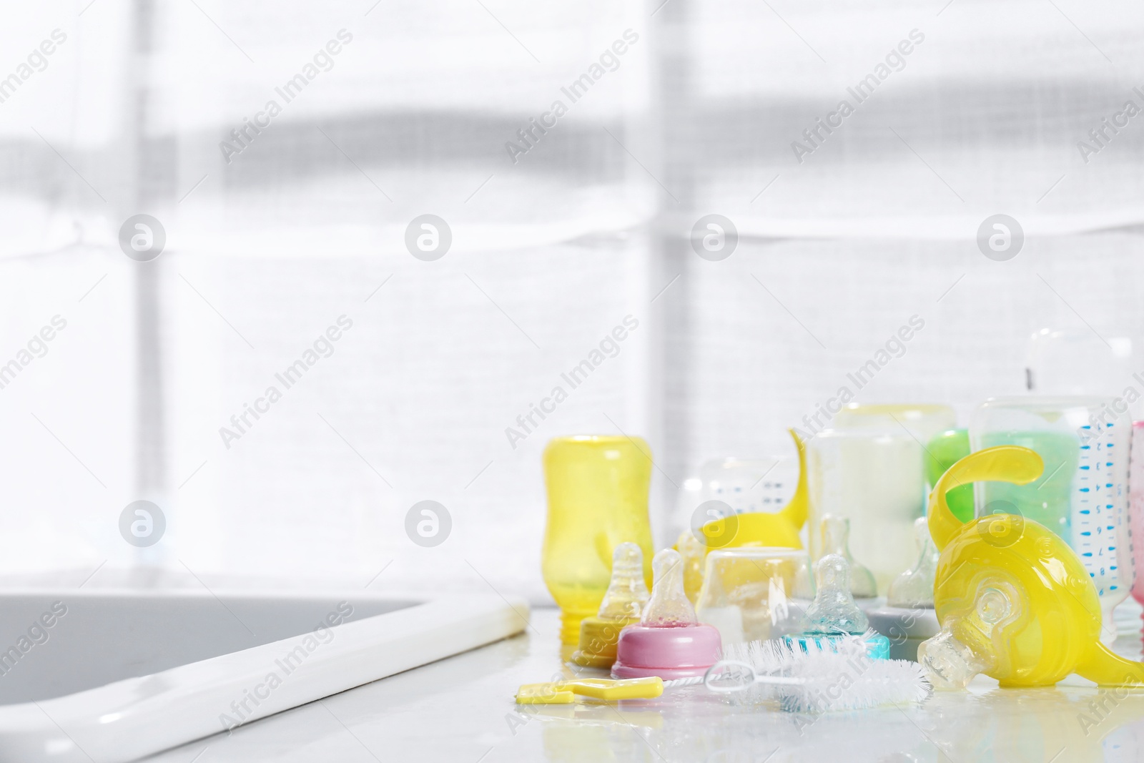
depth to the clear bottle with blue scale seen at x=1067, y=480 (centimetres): 83.8
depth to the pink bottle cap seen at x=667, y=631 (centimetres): 77.1
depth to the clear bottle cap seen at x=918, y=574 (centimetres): 81.8
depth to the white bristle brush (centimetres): 71.0
